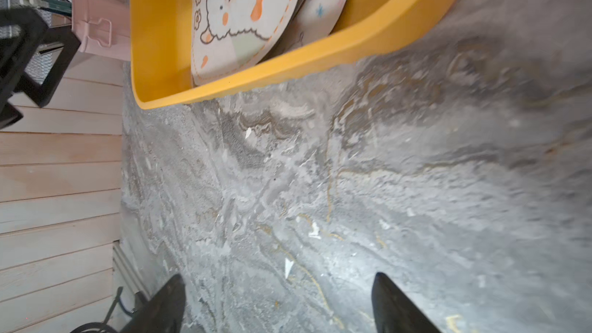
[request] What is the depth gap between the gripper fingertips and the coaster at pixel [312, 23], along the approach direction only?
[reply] About 14.6 centimetres
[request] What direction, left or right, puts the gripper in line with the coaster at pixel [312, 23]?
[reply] Right
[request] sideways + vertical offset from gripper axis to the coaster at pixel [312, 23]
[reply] Right 2.2 centimetres / up 8.5 centimetres
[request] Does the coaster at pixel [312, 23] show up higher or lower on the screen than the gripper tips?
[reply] Higher
